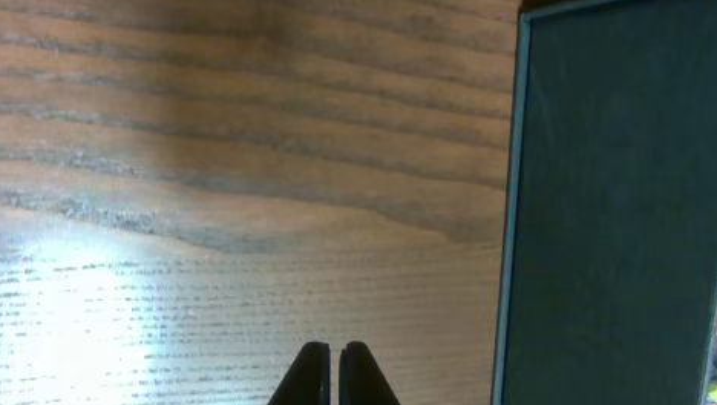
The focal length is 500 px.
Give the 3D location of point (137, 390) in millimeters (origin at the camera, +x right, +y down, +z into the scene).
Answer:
(-75, 63, 165)

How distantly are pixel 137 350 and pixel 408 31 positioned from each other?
0.14m

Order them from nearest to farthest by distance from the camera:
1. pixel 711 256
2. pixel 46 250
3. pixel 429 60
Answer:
pixel 711 256 < pixel 46 250 < pixel 429 60

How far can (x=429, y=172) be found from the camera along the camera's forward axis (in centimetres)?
18.2

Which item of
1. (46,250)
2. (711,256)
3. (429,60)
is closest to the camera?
(711,256)

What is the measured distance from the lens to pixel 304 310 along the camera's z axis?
0.18 m

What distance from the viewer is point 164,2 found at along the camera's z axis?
0.462 feet

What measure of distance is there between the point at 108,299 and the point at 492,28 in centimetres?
15.9

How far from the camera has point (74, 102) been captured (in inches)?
5.47

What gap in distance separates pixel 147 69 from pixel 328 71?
2.19 inches

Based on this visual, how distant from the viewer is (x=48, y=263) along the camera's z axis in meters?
0.15

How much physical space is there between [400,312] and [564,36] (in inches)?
4.39

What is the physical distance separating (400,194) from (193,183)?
7.2 centimetres

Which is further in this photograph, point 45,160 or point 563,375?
point 563,375

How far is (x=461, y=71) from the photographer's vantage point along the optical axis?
0.18 meters

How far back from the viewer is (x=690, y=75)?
124 millimetres

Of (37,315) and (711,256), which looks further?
(37,315)

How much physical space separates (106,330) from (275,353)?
0.06m

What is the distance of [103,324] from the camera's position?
15.6 centimetres

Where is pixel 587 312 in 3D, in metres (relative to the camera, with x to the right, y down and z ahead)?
(0.073, 0.035, 0.162)

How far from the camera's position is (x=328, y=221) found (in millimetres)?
173

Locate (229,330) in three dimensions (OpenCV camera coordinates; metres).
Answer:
(-0.045, 0.044, 0.171)
